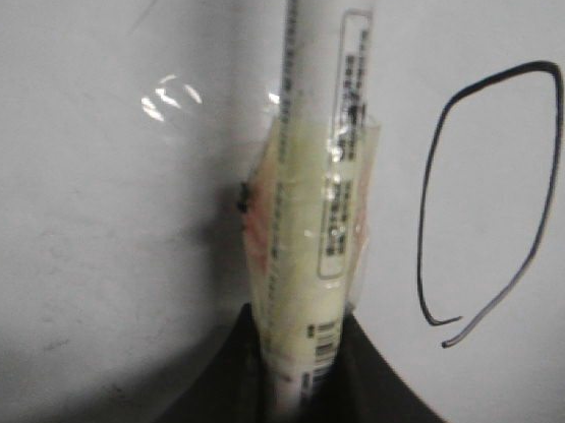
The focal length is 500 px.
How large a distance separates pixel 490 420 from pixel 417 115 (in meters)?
0.104

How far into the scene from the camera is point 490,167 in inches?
5.38

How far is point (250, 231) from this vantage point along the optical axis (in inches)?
3.61

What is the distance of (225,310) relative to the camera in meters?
0.124

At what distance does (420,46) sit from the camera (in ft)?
0.399

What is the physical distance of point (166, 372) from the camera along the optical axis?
125 mm

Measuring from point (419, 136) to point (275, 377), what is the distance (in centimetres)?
7.3

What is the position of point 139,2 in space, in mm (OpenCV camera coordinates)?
(-29, -42, 101)

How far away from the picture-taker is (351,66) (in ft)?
0.229

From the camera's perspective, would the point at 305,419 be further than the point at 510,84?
No

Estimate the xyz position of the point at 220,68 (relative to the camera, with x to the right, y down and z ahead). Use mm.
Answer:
(-13, -31, 109)

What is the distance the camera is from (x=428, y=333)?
0.477 ft

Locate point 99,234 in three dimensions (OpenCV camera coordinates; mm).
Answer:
(-40, 5, 111)

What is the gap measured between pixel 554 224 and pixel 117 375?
128mm

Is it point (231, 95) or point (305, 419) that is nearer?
point (305, 419)

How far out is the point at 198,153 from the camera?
0.367ft

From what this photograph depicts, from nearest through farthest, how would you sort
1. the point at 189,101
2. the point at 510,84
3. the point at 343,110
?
1. the point at 343,110
2. the point at 189,101
3. the point at 510,84

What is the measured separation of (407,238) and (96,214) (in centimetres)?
7.8

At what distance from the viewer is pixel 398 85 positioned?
0.123 meters

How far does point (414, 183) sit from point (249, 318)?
5.8 centimetres

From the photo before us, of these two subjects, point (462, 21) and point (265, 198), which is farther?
point (462, 21)

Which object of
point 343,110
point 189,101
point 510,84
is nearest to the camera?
point 343,110

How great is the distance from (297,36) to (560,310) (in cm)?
13.5
